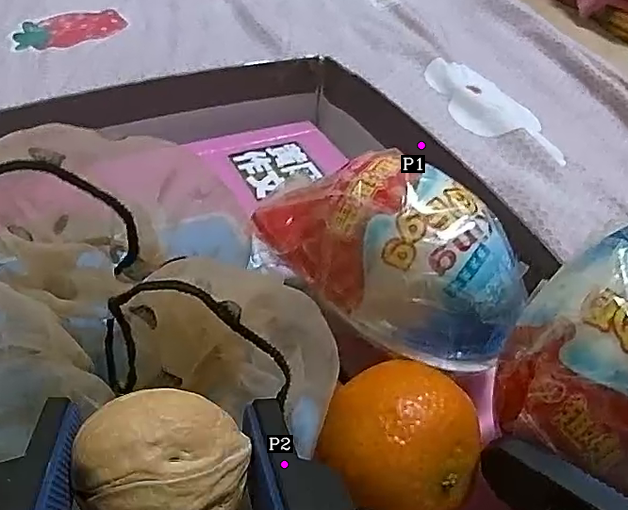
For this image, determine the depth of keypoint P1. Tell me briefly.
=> Approximately 0.22 meters.
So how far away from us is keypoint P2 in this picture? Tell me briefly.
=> Approximately 0.09 meters.
